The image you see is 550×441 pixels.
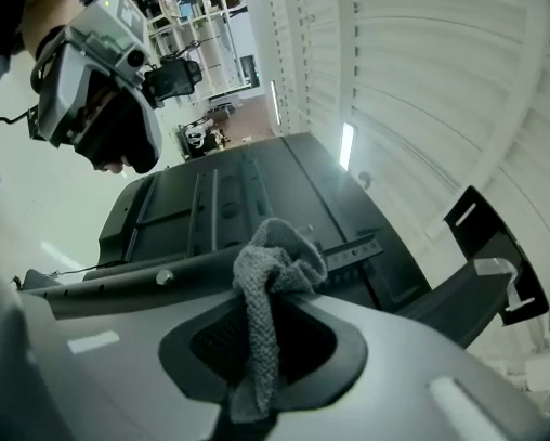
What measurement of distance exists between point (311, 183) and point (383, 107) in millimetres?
1772

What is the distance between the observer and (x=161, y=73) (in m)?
1.331

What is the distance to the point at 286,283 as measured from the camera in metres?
0.098

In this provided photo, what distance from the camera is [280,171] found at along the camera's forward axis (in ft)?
1.322

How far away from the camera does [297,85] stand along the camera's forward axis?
267.3 centimetres

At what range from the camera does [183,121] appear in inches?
133.71

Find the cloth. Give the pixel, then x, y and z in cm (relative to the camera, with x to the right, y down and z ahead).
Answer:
(274, 253), at (0.0, 2.1, 10.5)

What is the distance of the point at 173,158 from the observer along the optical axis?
2.756 meters

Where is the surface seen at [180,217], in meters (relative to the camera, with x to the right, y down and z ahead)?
(-0.226, -0.005, 0.357)

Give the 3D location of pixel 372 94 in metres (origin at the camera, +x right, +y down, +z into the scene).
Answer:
(1.097, -1.351, 1.347)

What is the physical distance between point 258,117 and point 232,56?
6.518ft

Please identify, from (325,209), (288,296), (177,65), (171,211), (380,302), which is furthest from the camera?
(177,65)

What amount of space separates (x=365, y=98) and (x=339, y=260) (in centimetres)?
216.1

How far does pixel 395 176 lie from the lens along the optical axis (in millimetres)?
1530

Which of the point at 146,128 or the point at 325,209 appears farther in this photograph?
the point at 325,209

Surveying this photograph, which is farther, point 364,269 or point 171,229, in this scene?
point 171,229

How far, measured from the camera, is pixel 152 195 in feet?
1.406

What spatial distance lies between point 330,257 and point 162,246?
13.15 inches
